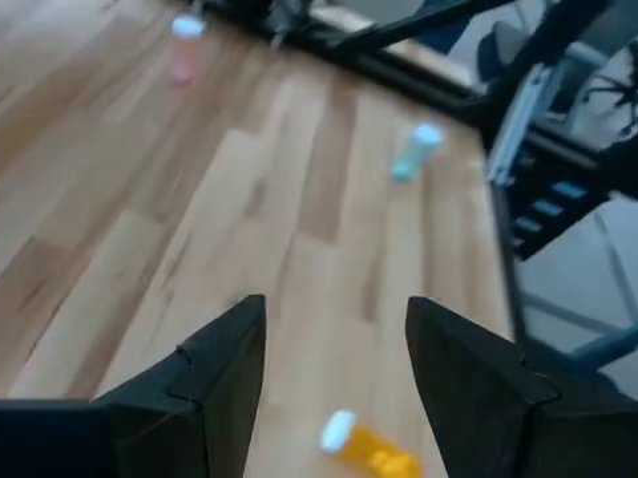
Taken left-right from the claw, the pink bottle seen at column 188, row 25 is located 120 millimetres to the left.
Distance from the fingertips to the pale teal bottle seen at column 427, row 138: 365 millimetres.
In this camera frame, the fingers aim at the orange medicine bottle seen at column 350, row 442 once they move down.
The side of the gripper that the orange medicine bottle seen at column 350, row 442 is on is the right.
